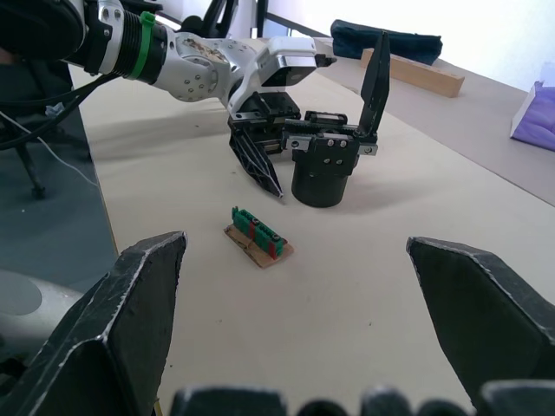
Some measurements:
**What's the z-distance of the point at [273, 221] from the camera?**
The camera is 27.1 centimeters from the point at [273, 221].

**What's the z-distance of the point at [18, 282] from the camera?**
The camera is 34.6 centimeters from the point at [18, 282].

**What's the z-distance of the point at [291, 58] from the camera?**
The camera is 27.7 centimeters from the point at [291, 58].

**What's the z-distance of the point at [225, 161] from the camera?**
The camera is 33.7 centimeters from the point at [225, 161].

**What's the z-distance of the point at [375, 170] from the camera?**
The camera is 35.7 centimeters from the point at [375, 170].

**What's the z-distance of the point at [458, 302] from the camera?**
The camera is 7.9 centimeters from the point at [458, 302].

